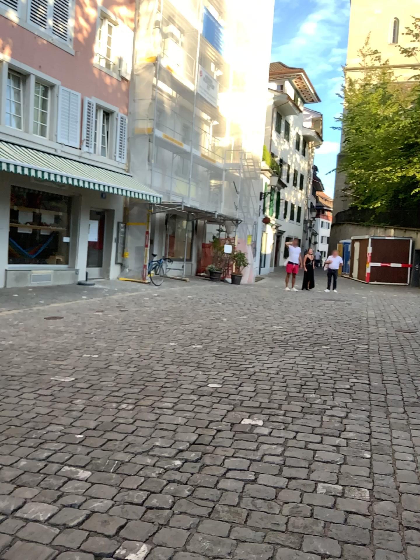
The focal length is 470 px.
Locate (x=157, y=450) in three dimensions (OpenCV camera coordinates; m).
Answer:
(-0.31, 1.04, 2.77)

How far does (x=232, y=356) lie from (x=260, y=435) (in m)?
1.99

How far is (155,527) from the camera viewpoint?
2.06 m

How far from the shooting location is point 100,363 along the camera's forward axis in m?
4.71

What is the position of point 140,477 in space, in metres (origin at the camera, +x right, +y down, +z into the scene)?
(-0.36, 1.07, 2.46)

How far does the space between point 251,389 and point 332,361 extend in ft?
4.23

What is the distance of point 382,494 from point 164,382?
7.12 feet

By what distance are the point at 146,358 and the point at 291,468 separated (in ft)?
8.46

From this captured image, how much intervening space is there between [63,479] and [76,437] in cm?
51

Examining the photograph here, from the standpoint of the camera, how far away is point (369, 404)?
141 inches

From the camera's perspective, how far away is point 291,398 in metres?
3.72

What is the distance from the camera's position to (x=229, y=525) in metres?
2.07

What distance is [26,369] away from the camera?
4469 mm

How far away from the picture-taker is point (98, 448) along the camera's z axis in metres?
2.80

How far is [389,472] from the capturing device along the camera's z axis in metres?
2.53

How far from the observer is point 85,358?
4.88 m

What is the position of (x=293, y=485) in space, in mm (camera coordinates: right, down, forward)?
(427, 1077, 2385)
